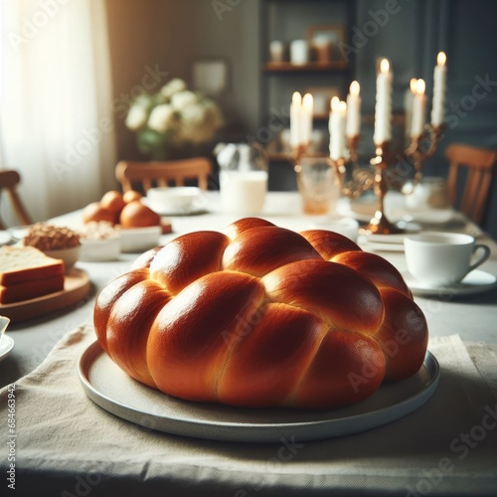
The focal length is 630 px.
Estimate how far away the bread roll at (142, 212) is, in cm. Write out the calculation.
Endpoints: (119, 219), (159, 216)
True size ≈ 9.8 cm
Size in the image = sqrt((159 - 119)^2 + (219 - 216)^2) = 40 px
Depth = focal length * true size / size in the image = 630 * 9.8 / 40 = 154.3 cm
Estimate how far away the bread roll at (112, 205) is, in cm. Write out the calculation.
Endpoints: (103, 195), (123, 208)
True size ≈ 6.0 cm
Size in the image = sqrt((123 - 103)^2 + (208 - 195)^2) = 24 px
Depth = focal length * true size / size in the image = 630 * 6.0 / 24 = 157.5 cm
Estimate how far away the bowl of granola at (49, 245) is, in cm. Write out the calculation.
Endpoints: (30, 226), (79, 257)
True size ≈ 10.3 cm
Size in the image = sqrt((79 - 30)^2 + (257 - 226)^2) = 58 px
Depth = focal length * true size / size in the image = 630 * 10.3 / 58 = 111.9 cm
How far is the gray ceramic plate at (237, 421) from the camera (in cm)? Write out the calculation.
Endpoints: (78, 376), (437, 385)
True size ≈ 29.3 cm
Size in the image = sqrt((437 - 78)^2 + (385 - 376)^2) = 359 px
Depth = focal length * true size / size in the image = 630 * 29.3 / 359 = 51.4 cm
